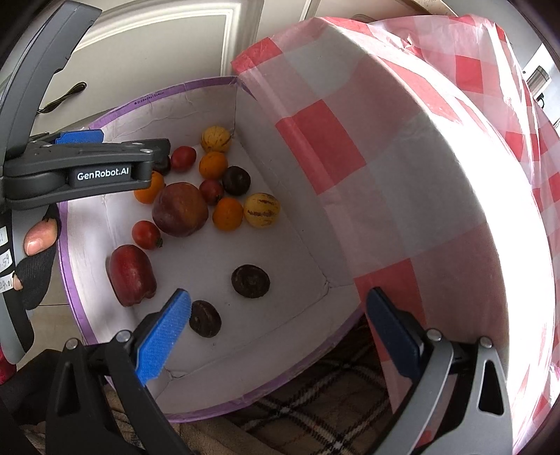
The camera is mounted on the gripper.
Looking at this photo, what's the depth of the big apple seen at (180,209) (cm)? 21.6 cm
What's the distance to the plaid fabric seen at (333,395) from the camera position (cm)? 14.2 cm
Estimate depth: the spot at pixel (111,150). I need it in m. 0.079 m
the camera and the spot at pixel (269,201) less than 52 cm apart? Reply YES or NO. YES
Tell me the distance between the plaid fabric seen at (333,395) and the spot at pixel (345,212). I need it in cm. 15.6 cm
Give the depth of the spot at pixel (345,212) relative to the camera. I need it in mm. 114 mm
